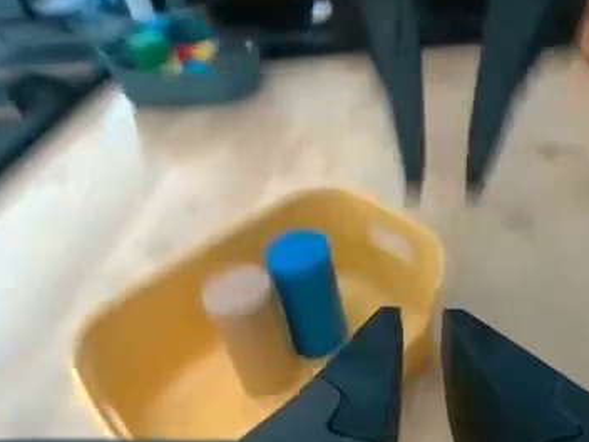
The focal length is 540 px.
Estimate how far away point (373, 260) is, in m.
0.297
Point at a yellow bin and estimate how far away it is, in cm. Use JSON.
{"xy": [153, 367], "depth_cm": 26.6}
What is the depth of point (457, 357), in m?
0.090
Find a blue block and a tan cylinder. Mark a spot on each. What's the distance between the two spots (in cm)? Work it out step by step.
Blue block: pixel (297, 251), depth ≈ 24.9 cm
Tan cylinder: pixel (241, 305), depth ≈ 22.8 cm
Offset in the image plane ≈ 3.0 cm
Depth offset = 24.9 - 22.8 = 2.1 cm
Straight-line distance = sqrt(offset in the image plane^2 + depth offset^2) = sqrt(3.0^2 + 2.1^2) = 3.7 cm
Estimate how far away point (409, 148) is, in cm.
14.7
